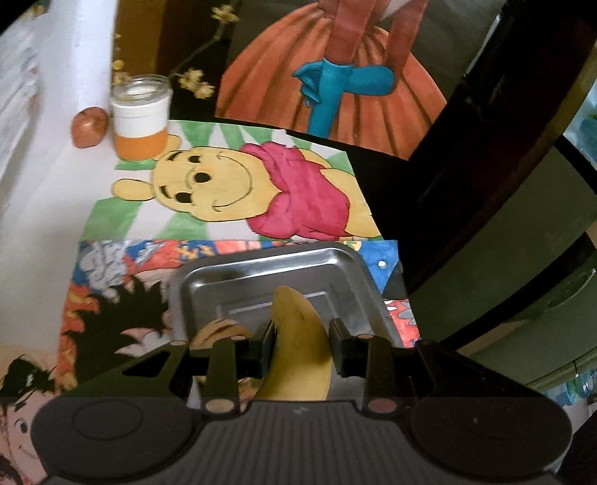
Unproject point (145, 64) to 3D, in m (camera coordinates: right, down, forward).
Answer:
(-0.228, -0.286, 0.284)

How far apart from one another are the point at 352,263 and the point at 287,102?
1.628ft

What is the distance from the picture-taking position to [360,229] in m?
0.372

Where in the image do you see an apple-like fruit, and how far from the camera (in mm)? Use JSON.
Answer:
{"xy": [89, 126], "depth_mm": 275}

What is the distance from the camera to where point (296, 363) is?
0.408ft

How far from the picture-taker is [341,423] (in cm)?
5.3

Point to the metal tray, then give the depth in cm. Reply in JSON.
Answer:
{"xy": [335, 261], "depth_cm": 30.5}

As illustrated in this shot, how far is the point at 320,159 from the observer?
0.444 m

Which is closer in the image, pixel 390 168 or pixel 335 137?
pixel 335 137

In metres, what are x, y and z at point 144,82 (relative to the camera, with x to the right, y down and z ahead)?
(-0.202, -0.228, 0.261)

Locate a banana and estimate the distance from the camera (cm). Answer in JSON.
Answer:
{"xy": [298, 354], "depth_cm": 12.9}

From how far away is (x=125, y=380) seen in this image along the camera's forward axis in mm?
63

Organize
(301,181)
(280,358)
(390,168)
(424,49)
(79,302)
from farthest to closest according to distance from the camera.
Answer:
(390,168) → (424,49) → (301,181) → (79,302) → (280,358)

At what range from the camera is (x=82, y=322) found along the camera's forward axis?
18.6cm

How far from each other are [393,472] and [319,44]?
677mm

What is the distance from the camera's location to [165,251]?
0.254 meters

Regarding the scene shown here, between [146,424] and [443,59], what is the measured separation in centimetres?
82.5

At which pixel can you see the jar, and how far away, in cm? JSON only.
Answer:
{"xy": [140, 115], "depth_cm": 26.6}

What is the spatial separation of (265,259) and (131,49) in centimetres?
36.8

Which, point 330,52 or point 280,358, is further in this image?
point 330,52

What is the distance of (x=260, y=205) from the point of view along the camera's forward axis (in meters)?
0.341
